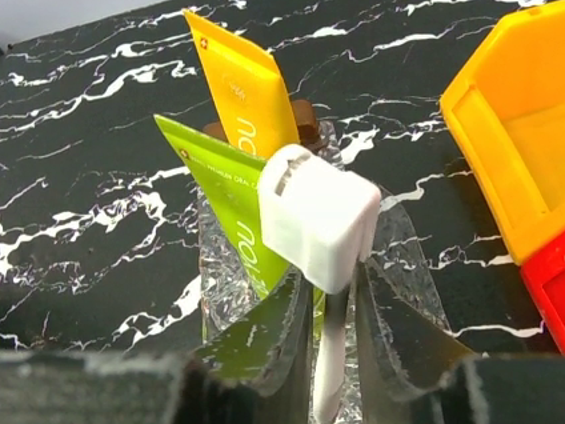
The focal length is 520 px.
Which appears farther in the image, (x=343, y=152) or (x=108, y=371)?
(x=343, y=152)

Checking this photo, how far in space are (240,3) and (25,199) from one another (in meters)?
0.245

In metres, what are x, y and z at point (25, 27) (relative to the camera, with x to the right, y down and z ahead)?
(-0.266, -0.193, 0.572)

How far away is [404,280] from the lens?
0.946 ft

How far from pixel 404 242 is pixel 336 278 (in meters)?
0.187

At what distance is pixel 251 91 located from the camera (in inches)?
7.33

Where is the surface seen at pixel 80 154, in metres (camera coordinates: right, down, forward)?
(-0.153, -0.045, 0.418)

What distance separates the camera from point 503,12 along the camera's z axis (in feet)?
1.267

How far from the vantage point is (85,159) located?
41.4cm

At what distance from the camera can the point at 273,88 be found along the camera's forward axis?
176 mm

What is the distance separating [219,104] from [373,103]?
0.184m

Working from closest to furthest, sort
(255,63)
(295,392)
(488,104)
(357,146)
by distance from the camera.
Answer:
1. (295,392)
2. (255,63)
3. (488,104)
4. (357,146)

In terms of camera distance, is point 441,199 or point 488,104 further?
point 441,199

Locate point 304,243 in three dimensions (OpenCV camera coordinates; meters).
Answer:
(0.005, 0.007, 0.120)

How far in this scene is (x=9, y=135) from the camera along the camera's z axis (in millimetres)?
453

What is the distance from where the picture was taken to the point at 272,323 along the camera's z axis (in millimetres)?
96

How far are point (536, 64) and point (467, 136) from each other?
0.060m

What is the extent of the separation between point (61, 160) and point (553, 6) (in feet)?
1.175

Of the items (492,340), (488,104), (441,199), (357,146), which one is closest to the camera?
(492,340)

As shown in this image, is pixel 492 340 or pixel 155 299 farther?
pixel 155 299

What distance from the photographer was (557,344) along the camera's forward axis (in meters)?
0.225

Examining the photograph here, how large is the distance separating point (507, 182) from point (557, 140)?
0.078m

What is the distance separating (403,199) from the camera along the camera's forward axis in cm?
31.9
